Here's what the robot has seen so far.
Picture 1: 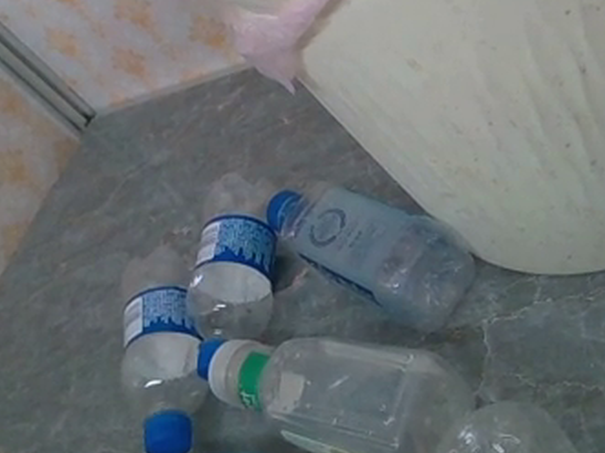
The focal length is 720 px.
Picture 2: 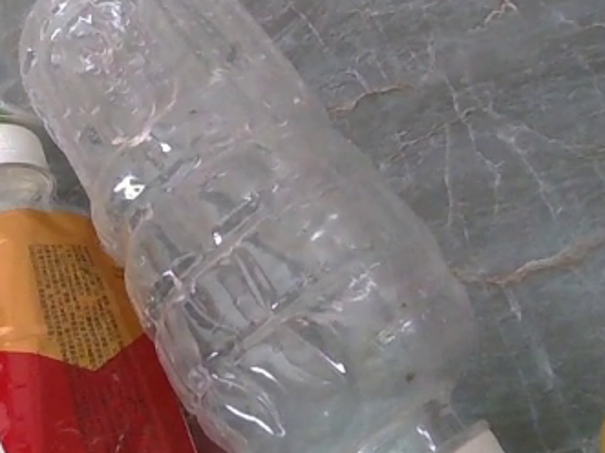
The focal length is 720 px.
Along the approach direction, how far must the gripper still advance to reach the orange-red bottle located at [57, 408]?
4.9 cm

